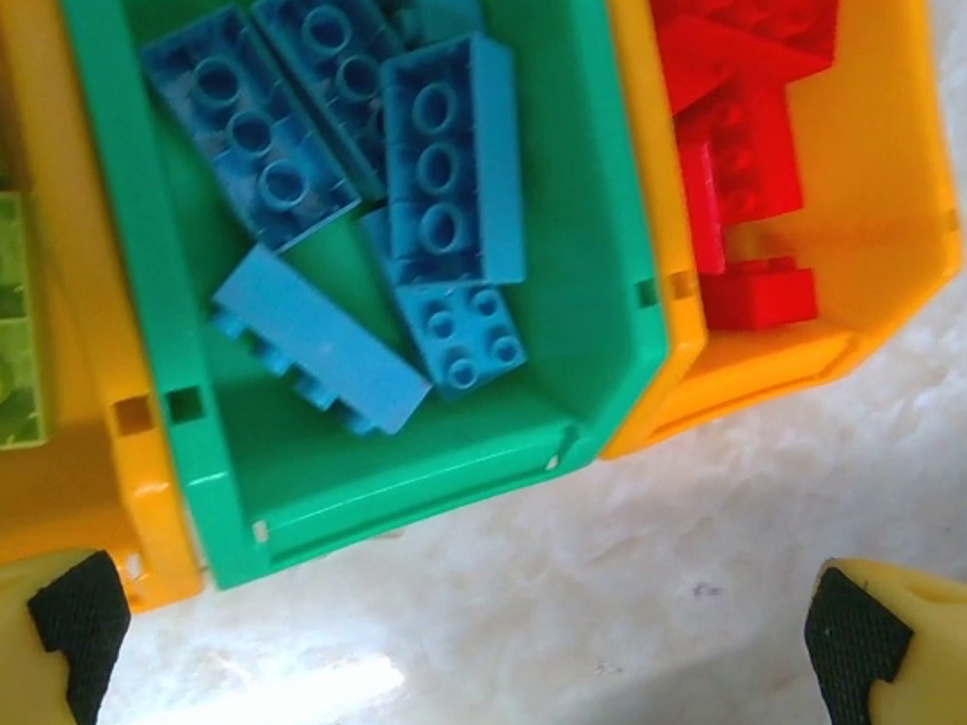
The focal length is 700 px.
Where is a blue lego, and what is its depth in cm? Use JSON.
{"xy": [214, 71], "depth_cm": 19.1}
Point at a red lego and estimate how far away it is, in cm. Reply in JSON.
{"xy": [740, 0], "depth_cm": 22.0}
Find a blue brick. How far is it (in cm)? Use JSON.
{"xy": [329, 31], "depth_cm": 20.4}
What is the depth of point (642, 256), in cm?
17.6
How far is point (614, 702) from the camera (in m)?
0.274
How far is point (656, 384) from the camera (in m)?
0.193
